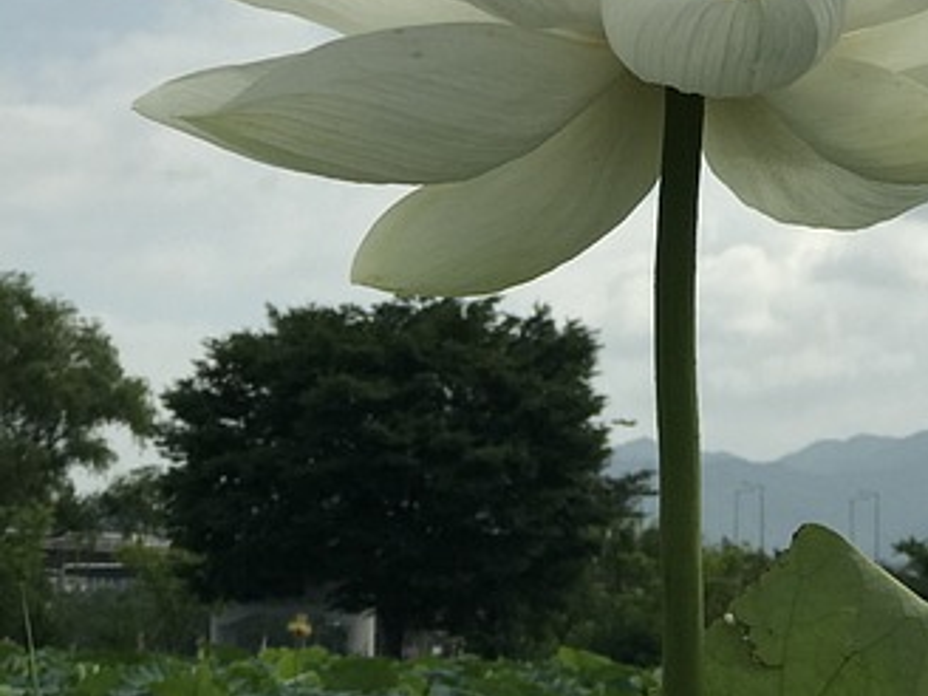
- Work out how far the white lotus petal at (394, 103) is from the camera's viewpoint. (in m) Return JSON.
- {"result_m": 0.713}
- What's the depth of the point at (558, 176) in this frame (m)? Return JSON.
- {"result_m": 0.778}
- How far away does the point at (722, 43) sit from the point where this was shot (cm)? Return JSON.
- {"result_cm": 70.2}
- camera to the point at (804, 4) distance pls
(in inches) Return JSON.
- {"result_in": 27.7}
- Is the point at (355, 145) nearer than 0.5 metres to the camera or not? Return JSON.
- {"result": false}
